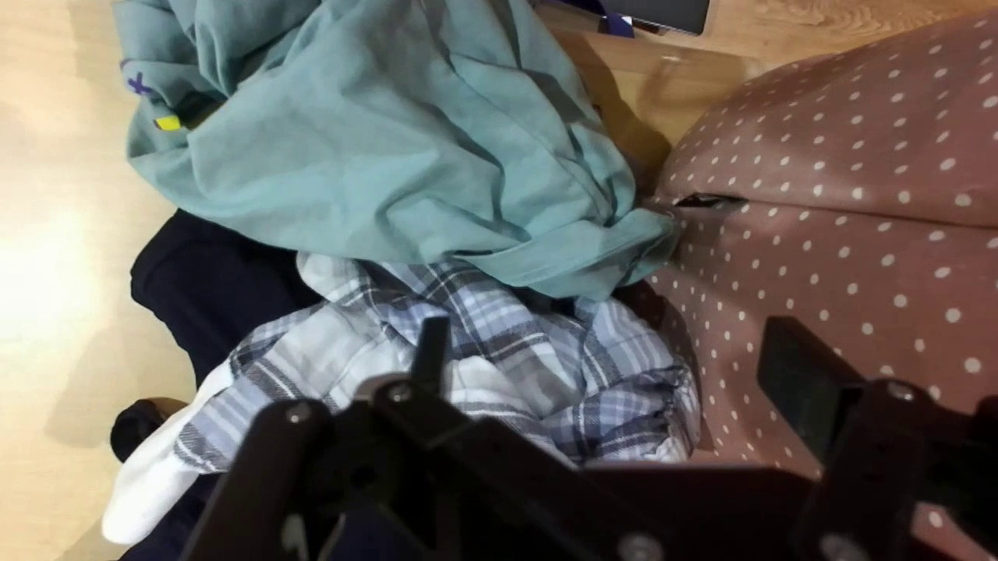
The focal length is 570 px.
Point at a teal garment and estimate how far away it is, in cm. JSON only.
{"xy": [403, 145], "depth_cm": 28.4}
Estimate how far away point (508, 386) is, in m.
0.269
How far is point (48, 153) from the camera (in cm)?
35.2
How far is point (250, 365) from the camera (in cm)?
29.3
